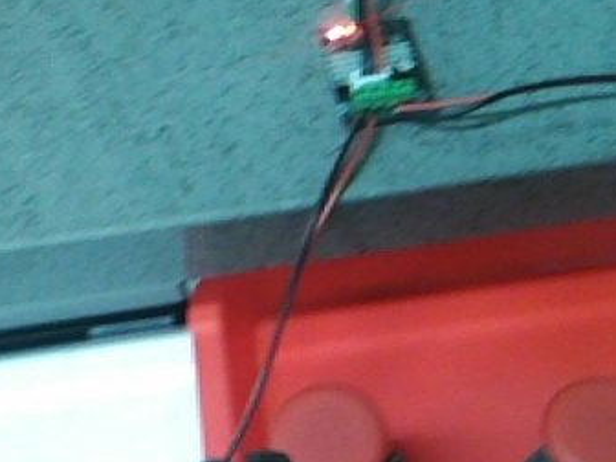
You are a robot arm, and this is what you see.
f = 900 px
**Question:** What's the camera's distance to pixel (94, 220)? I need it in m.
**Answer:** 0.318 m

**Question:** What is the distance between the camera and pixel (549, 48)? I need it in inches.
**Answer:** 13.6 in

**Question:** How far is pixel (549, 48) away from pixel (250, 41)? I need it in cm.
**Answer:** 11.3 cm

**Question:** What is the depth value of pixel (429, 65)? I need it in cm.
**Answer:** 34.5 cm

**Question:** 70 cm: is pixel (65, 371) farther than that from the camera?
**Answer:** no

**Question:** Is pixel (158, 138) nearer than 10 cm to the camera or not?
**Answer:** no

